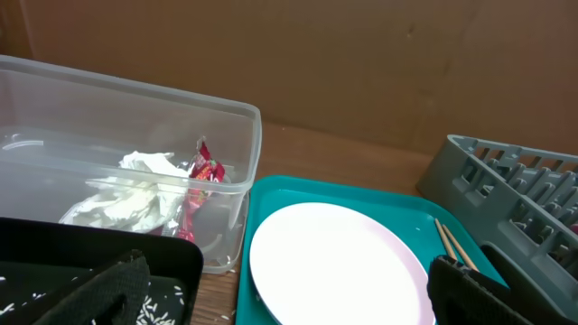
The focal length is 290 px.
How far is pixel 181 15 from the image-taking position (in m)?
0.520

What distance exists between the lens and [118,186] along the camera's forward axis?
0.887 ft

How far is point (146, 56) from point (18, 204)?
1.256 feet

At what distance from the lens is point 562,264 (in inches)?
12.02

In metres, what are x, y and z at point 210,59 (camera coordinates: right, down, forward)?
(-0.151, -0.199, 0.557)

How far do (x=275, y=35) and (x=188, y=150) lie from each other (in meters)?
0.275

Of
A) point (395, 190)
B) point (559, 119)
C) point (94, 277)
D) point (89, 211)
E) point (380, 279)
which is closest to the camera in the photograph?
point (94, 277)

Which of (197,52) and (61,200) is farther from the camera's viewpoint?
(197,52)

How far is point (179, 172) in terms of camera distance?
0.304 metres

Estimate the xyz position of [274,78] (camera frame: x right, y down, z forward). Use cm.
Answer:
(-3.1, -16.6, 57.5)

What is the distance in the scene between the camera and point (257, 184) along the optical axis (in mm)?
390

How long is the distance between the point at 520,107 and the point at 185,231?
0.690 meters

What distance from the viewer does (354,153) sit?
1.910 feet

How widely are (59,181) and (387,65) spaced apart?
0.535m

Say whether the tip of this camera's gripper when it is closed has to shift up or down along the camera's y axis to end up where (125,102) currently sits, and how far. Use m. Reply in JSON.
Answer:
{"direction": "up", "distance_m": 0.111}

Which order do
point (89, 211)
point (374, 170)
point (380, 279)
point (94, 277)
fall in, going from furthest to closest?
point (374, 170) → point (380, 279) → point (89, 211) → point (94, 277)

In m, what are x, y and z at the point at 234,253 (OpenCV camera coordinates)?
(-0.055, 0.089, 0.291)

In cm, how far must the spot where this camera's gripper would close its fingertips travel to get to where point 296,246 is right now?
23.3

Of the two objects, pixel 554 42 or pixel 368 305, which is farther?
pixel 554 42

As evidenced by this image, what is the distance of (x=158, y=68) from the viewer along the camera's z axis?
0.569m

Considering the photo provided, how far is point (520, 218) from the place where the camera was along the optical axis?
0.349 metres

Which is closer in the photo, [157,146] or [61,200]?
[61,200]

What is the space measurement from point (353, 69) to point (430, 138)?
0.237 meters

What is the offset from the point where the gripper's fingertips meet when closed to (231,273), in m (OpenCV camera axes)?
(-0.056, 0.073, 0.189)

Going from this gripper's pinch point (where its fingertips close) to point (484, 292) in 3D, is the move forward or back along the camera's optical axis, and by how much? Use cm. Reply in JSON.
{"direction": "back", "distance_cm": 2.6}

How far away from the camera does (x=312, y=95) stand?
0.589m

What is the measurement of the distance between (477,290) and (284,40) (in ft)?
1.755
